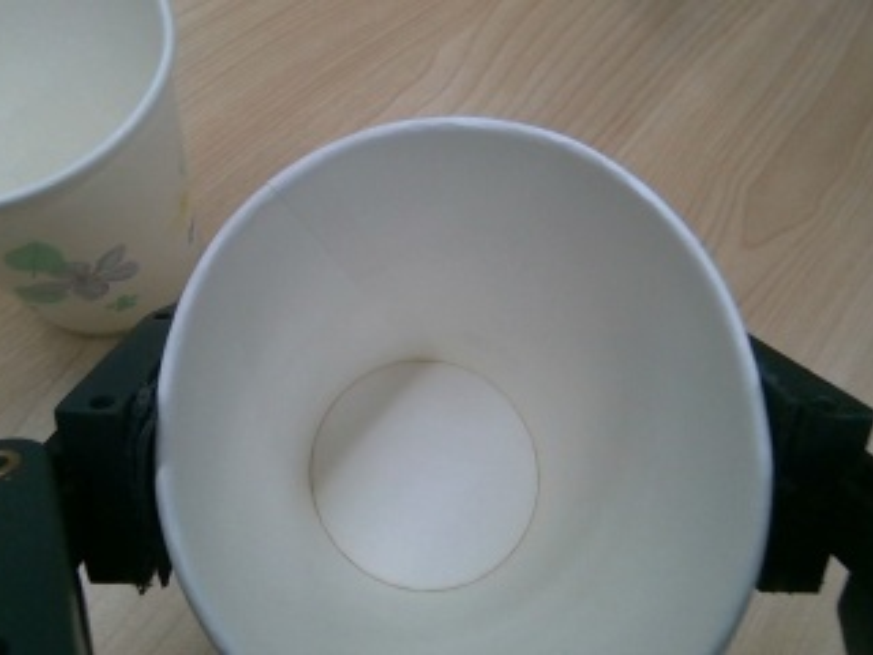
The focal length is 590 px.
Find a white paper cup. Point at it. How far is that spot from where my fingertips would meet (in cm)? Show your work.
Where the fingertips would meet: at (416, 367), depth ≈ 11.4 cm
White paper cup: at (465, 465), depth ≈ 12.6 cm
Ahead = object depth − fingertip depth = 12.6 − 11.4 = 1.2 cm
Right of the fingertips ≈ 1.1 cm
Down from the fingertips ≈ 2.2 cm
Straight-line distance = √(ahead² + right² + down²) = √(1.2² + 1.1² + 2.2²) = 2.7 cm
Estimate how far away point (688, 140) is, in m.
0.215
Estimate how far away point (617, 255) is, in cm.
8.4
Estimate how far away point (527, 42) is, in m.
0.229
